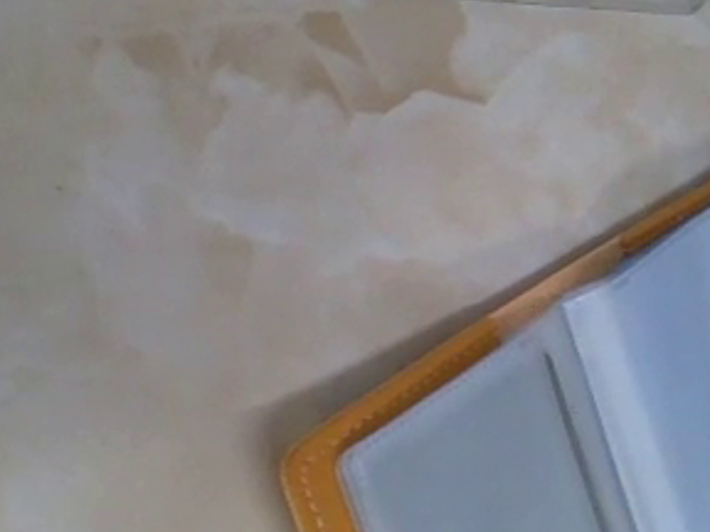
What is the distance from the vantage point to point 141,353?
163 mm

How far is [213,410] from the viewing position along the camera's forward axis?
170mm

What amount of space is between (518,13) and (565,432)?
90 mm

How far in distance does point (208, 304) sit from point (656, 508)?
0.375 ft

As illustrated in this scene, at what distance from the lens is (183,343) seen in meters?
0.168

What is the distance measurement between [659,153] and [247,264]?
0.114 m

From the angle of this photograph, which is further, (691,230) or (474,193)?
(691,230)

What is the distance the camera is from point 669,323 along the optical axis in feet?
0.737

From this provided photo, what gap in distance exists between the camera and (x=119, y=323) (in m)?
0.161

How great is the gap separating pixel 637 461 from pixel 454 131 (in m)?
0.083

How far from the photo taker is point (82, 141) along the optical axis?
15.9 centimetres

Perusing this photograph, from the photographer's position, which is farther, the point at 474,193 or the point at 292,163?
the point at 474,193

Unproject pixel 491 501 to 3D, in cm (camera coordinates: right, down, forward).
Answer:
(2.6, 4.6, 19.3)

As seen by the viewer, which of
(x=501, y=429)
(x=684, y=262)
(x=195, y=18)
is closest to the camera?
(x=195, y=18)

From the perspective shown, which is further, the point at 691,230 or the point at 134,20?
the point at 691,230

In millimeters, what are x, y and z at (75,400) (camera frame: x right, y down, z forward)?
(-46, 22, 156)

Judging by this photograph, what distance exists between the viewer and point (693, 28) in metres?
0.247

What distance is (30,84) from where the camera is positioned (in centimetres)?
15.4

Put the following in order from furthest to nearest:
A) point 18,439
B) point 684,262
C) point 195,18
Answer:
1. point 684,262
2. point 195,18
3. point 18,439

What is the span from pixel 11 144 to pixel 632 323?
0.448 ft

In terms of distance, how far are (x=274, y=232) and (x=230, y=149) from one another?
0.057 ft

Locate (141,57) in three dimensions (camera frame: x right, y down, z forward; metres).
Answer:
(-0.037, -0.036, 0.165)

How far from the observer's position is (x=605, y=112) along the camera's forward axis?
0.228 metres
